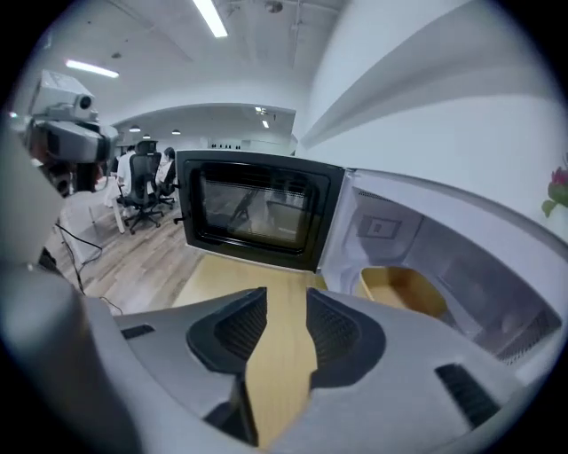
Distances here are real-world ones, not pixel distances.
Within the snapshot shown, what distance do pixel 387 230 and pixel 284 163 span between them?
11.98 inches

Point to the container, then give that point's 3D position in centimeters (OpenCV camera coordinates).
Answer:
(404, 290), at (25.0, 14.0, 21.0)

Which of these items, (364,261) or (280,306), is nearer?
(280,306)

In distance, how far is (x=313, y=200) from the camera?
25.2 centimetres

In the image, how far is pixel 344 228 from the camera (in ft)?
0.830

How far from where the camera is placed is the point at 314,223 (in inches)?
10.46

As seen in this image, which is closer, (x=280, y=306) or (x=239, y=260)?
(x=280, y=306)

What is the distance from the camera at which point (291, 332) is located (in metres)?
0.189

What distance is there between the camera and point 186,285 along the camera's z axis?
229mm

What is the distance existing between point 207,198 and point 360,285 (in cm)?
34.1

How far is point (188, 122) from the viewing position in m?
3.009

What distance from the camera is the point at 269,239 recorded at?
0.303 m

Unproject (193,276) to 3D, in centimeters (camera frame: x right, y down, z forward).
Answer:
(-20.2, 11.5, 25.2)

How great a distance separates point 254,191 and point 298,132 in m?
2.786

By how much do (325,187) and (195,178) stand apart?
0.269 metres

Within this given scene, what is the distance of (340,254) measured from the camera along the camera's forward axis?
27.8cm

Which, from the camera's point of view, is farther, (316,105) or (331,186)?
(316,105)

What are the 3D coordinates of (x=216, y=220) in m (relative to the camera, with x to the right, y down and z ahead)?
(-0.161, -0.009, 0.295)
